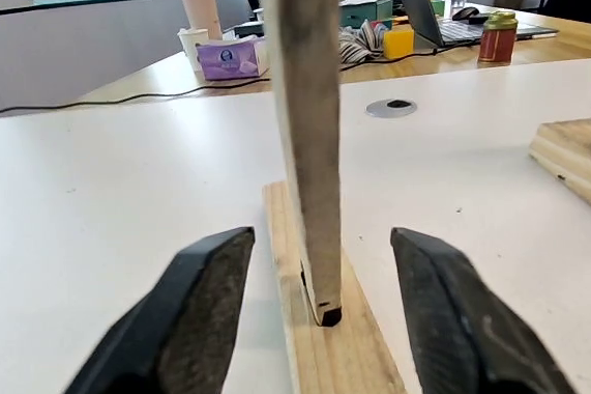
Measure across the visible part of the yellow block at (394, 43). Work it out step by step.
True size ≈ 6.0 cm
Endpoints: (384, 43), (413, 43)
Size in the image = 413 - 384 = 29 px
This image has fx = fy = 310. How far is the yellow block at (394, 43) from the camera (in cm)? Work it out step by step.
Depth = focal length · true size / size in the image = 310 · 6.0 / 29 = 64.1 cm
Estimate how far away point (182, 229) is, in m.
0.217
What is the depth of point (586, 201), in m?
0.195
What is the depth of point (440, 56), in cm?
59.5
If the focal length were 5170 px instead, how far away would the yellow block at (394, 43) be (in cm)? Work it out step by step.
Depth = focal length · true size / size in the image = 5170 · 6.0 / 29 = 1069.7 cm
